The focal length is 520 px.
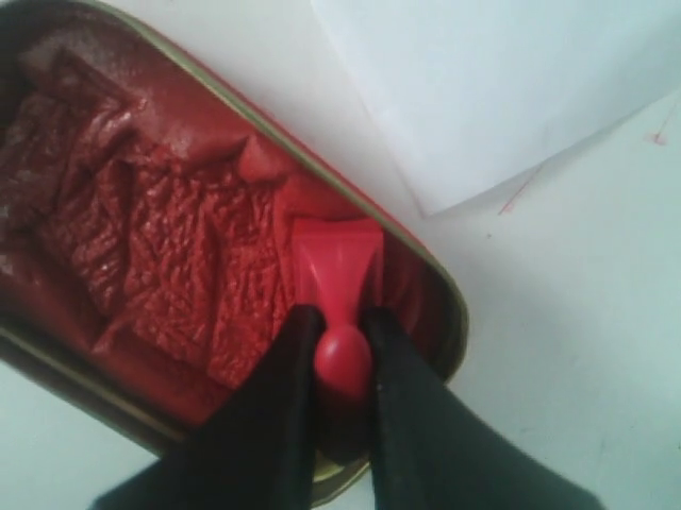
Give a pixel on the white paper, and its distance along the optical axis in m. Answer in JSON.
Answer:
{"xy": [500, 85], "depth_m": 0.135}

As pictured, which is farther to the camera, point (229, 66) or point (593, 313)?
point (593, 313)

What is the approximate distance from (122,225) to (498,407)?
0.119 m

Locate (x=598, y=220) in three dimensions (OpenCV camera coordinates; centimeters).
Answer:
(7.2, -0.3, 14.7)

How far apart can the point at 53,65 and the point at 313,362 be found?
0.302ft

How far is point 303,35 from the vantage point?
0.426 feet

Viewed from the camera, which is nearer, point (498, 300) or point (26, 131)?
point (26, 131)

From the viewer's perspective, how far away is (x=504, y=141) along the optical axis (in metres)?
0.139

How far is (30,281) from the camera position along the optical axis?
130 millimetres

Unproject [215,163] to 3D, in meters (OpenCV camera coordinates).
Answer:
(-0.030, -0.016, 0.128)

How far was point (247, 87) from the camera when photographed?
0.132m

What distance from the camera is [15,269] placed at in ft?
0.425

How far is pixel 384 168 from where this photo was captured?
0.458 feet

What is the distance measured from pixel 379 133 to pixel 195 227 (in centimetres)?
5.3

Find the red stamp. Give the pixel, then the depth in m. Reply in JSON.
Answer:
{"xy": [338, 278], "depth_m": 0.102}

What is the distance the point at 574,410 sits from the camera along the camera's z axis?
0.162 m

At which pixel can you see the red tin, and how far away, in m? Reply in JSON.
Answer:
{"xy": [445, 285], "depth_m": 0.136}

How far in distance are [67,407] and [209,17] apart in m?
0.116

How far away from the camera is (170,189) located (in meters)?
0.130
